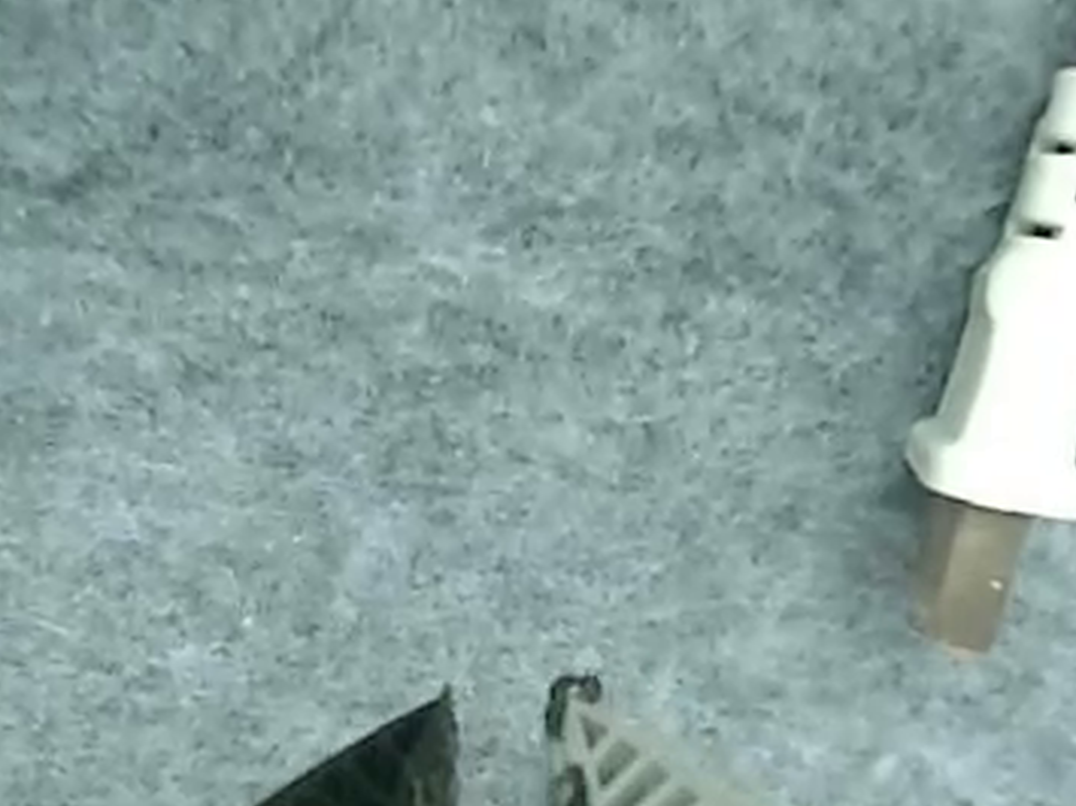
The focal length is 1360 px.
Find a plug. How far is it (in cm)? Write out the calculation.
Pixel: (995, 459)
Endpoints: (978, 648), (1042, 112)
Size in pixels = sqrt((1042 - 978)^2 + (648 - 112)^2) = 540 px
Real size ≈ 4.9 cm
Depth = focal length * real size / size in pixels = 1360 * 4.9 / 540 = 12.3 cm
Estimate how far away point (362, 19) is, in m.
0.13
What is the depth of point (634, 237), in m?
0.13
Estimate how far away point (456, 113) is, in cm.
13.0
